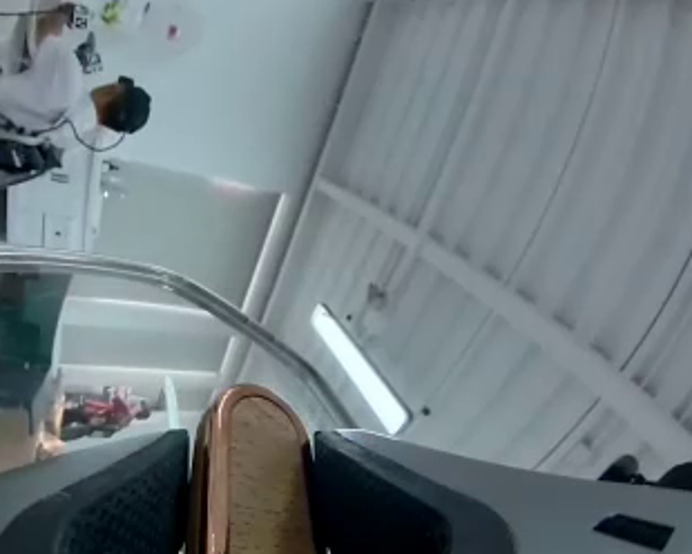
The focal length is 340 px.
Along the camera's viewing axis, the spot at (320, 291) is 3.3 m out.
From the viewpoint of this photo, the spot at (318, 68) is 2.8 m away.
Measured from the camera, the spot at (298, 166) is 3.2 m away.
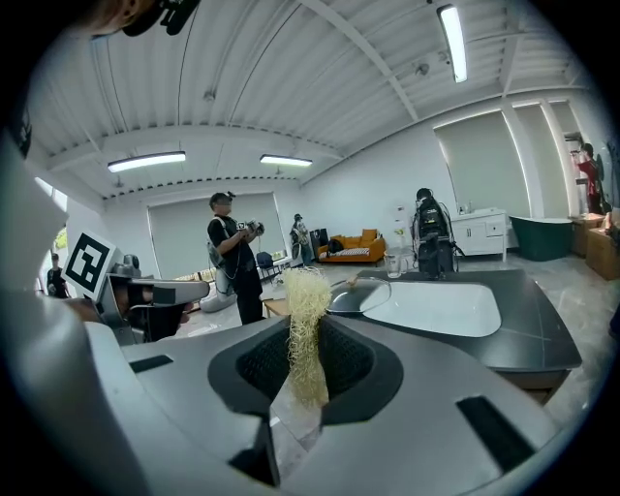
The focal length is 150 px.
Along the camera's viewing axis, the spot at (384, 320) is 0.4 m out.
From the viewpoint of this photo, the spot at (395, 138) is 2.4 m away.
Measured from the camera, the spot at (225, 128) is 1.6 m away.
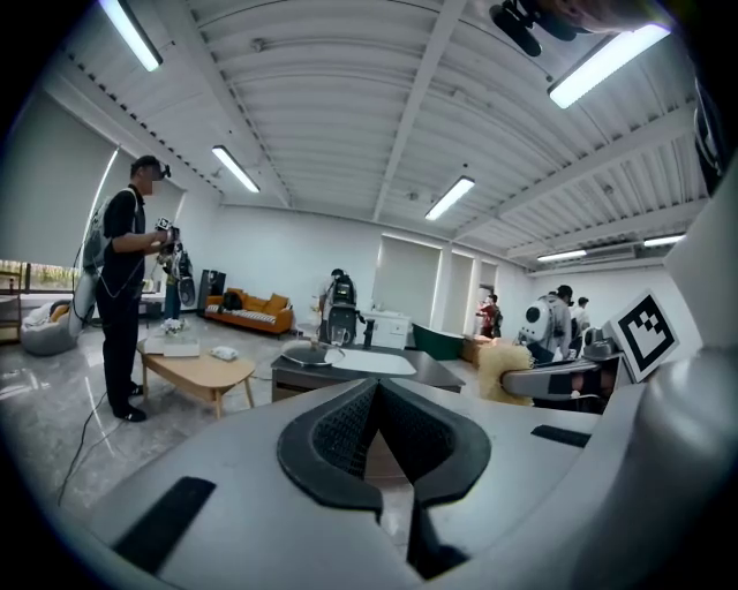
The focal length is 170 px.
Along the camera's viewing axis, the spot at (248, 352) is 2.1 m out.
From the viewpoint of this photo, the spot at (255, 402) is 1.2 m away.
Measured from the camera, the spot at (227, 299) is 2.8 m away.
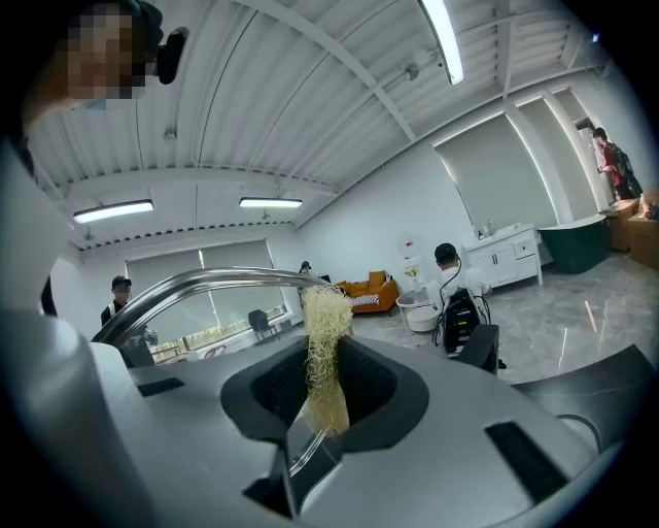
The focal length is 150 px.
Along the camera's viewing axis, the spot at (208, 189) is 2.0 m out.
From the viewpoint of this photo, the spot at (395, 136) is 2.1 m away.
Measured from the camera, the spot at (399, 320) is 2.2 m away.
